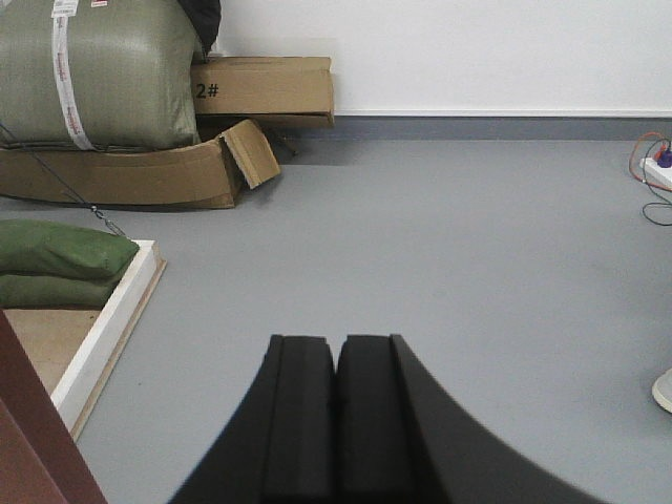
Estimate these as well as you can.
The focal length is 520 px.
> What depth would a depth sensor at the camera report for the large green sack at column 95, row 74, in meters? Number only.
1.58
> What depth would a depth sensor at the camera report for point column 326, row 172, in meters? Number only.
2.04
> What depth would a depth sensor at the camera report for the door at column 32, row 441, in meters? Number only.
0.39
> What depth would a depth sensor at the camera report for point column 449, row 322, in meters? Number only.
1.38
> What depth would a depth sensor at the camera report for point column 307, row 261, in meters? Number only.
1.60
